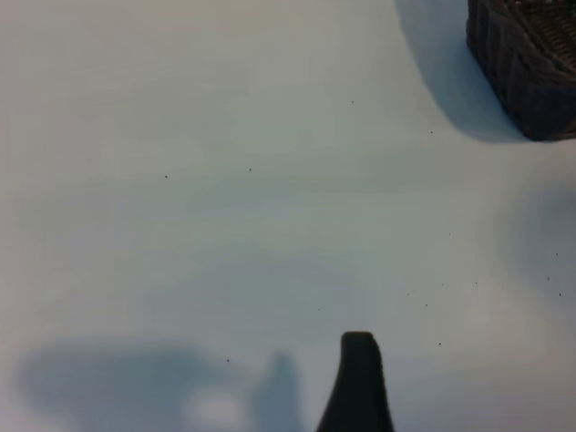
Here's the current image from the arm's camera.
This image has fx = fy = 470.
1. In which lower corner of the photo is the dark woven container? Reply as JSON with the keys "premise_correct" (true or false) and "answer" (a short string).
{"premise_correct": false, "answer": "It is in the upper right corner, not a lower one."}
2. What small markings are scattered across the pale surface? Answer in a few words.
Tiny dark specks
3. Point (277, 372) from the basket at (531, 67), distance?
10.6 inches
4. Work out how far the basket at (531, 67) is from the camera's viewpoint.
13.0 inches
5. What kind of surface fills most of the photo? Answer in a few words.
A pale, smooth, flat surface
